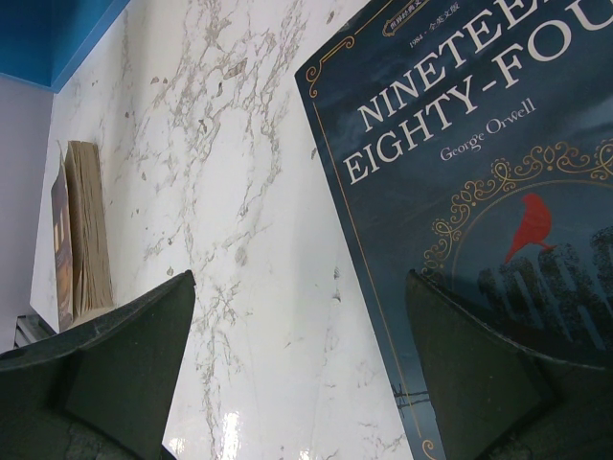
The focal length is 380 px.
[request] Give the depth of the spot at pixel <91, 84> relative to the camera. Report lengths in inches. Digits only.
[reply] 18.6
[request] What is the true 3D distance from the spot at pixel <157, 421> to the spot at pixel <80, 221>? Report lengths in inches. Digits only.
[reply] 14.2
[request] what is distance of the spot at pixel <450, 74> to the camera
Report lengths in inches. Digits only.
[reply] 5.8
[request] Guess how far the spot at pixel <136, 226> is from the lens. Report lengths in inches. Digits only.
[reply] 14.2
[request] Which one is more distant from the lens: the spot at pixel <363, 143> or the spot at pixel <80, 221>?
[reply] spot at pixel <80, 221>
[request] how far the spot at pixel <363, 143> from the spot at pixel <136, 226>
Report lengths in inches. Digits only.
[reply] 10.5
